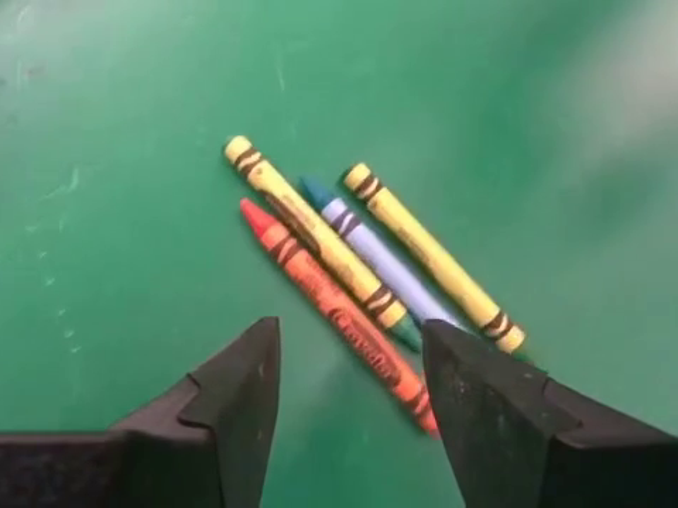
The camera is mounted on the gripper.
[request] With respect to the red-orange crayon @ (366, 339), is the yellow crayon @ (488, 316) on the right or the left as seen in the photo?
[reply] right
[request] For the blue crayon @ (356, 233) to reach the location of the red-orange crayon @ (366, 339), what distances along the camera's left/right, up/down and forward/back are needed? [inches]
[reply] 0.1 inches right; 1.3 inches down; 0.4 inches back
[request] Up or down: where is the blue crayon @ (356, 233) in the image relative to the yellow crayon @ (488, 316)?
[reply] up
